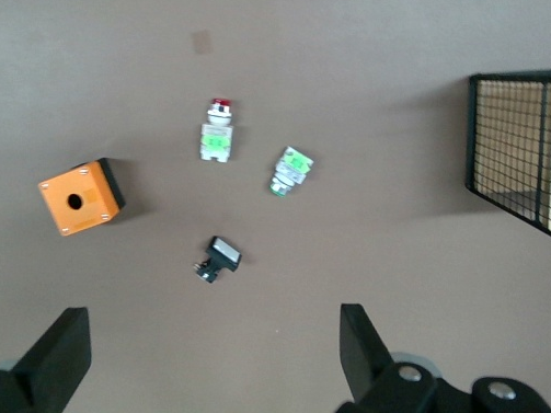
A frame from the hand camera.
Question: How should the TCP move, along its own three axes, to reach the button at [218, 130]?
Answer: 2.4 cm to the left, 5.9 cm up, 40.1 cm forward.

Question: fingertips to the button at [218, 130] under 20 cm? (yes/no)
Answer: No.

